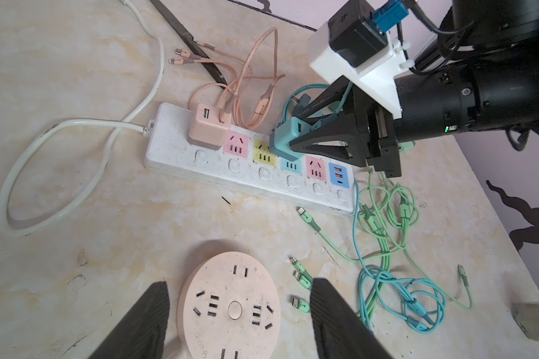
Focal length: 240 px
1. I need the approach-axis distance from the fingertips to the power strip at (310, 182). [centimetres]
22.7
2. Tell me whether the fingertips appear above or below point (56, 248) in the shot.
below
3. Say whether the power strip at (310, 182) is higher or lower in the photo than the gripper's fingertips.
higher
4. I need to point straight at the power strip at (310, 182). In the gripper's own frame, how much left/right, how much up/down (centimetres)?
10.3 to the right / 9.5 down
